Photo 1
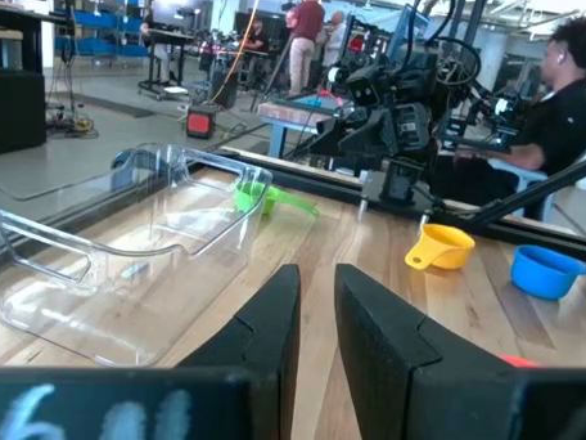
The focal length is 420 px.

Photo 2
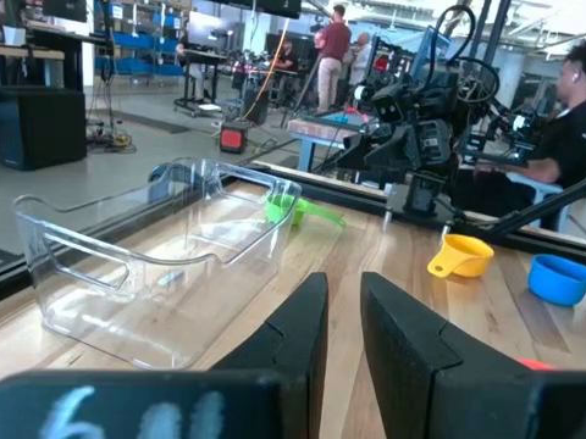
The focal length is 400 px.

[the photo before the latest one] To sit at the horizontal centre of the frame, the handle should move right.
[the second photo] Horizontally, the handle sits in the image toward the left.
